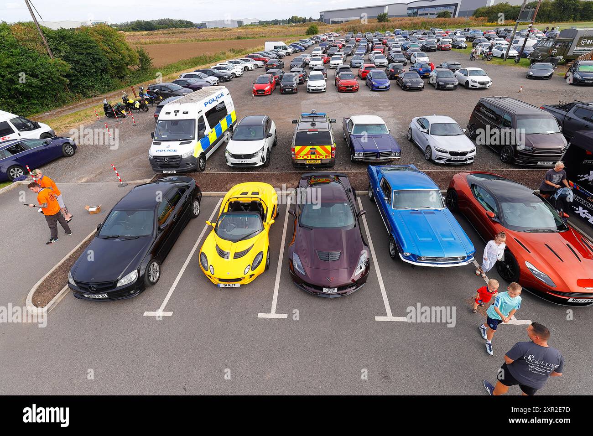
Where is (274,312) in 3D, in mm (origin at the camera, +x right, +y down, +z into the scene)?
(-482, 2105, 6070)

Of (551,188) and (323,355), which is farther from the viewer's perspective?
(551,188)

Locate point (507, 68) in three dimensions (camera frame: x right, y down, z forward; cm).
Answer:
(2161, -1534, 2802)

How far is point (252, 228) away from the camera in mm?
7148

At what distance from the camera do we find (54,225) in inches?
327

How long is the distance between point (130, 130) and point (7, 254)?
1223 cm

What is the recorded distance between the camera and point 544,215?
22.1 ft

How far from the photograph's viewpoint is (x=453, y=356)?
16.8 ft

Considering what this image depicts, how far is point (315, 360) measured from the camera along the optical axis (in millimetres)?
5141

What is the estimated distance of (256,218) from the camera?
24.0 feet

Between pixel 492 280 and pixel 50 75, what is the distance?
103 feet

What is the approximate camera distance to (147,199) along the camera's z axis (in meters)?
7.63

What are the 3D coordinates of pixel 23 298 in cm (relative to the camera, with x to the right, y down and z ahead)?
(-670, 198, 668)

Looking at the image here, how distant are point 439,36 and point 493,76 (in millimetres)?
32986

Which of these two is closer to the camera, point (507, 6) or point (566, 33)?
point (566, 33)

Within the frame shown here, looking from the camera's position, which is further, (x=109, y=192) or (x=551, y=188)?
(x=109, y=192)

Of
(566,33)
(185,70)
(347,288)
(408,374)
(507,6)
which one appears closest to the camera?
(408,374)

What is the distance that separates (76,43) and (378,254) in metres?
33.9

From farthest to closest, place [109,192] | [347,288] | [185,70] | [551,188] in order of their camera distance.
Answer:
[185,70] → [109,192] → [551,188] → [347,288]

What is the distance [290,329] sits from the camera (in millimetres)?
5719

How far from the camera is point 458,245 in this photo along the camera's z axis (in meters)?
6.52

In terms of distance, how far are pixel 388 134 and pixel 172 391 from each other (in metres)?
11.5

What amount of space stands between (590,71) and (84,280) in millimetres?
33008
